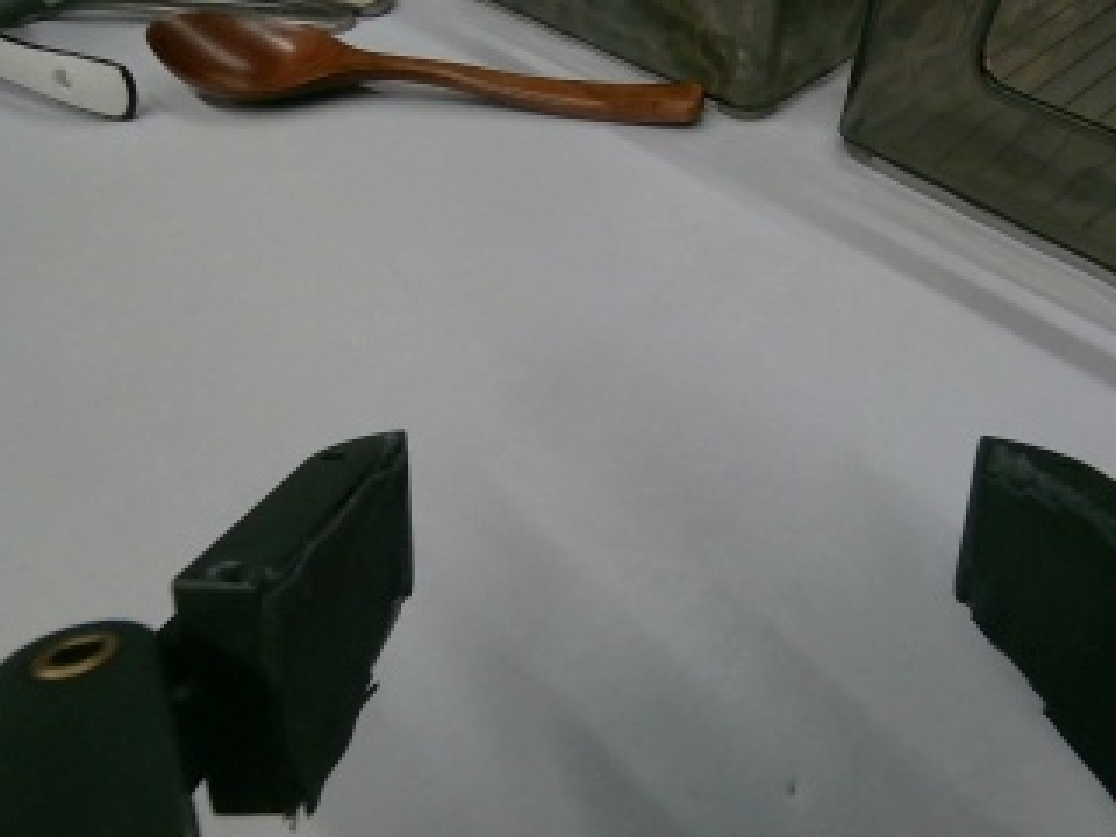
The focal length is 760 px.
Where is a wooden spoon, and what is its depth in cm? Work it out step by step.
Location: (249, 61)
Endpoints: (152, 47), (696, 115)
Apparent size = √((696 - 152)² + (115 - 47)²) = 548 px
Real size ≈ 17.5 cm
Depth = focal length × real size / apparent size = 760 × 17.5 / 548 = 24.3 cm
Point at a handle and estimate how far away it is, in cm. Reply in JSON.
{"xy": [88, 81], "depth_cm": 24.6}
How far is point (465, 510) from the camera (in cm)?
14.5
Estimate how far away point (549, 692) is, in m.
0.12
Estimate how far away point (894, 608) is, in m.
0.13
